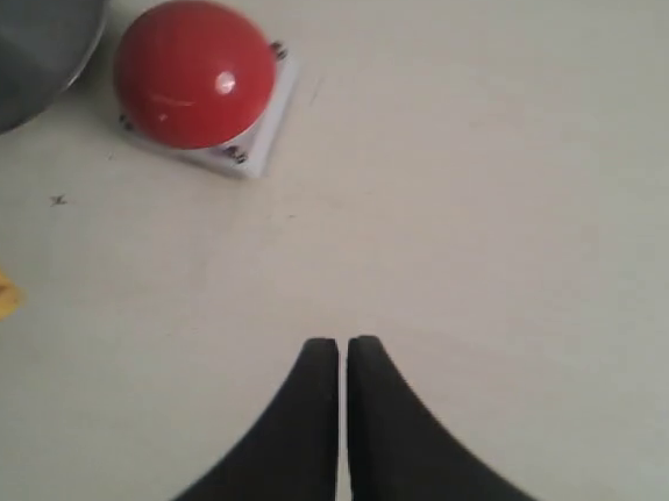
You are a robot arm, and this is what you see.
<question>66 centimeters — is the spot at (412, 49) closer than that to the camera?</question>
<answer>Yes.</answer>
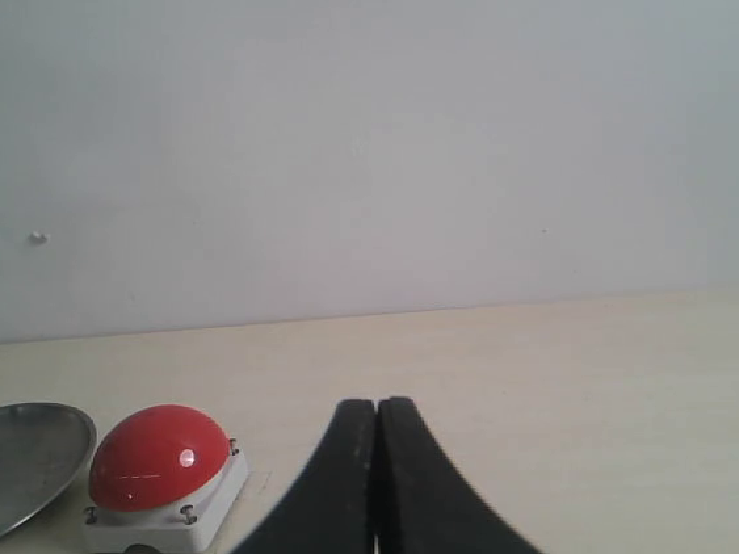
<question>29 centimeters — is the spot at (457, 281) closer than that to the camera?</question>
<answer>No.</answer>
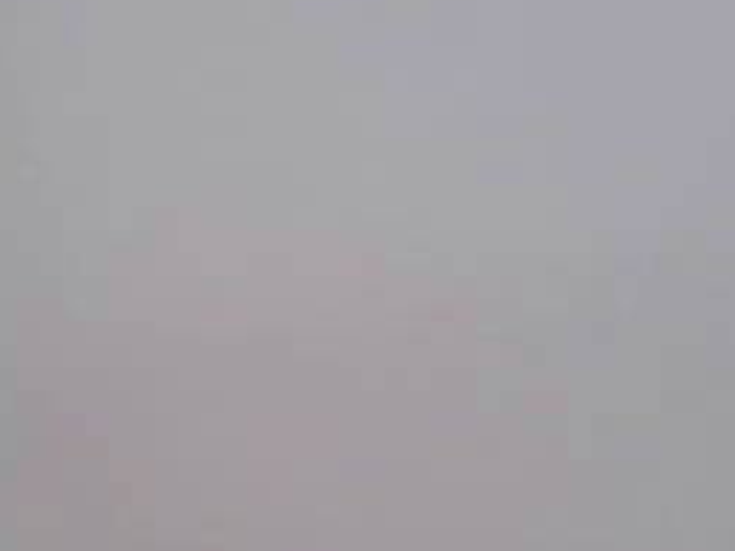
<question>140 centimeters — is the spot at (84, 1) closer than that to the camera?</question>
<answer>Yes.</answer>
